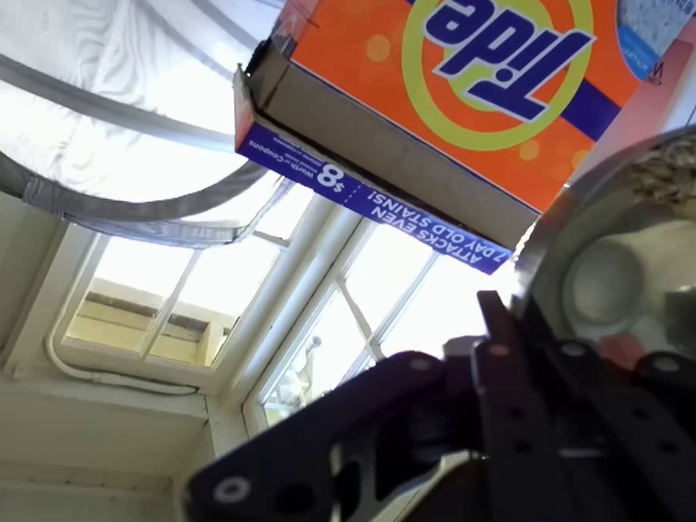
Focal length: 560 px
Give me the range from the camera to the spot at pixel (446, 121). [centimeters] 38.1 centimeters
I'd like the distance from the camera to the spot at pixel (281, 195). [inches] 34.3 inches
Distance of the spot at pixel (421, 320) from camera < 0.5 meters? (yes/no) No
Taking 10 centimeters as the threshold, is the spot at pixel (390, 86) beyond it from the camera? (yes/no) Yes
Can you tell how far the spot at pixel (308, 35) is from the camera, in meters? 0.344 meters
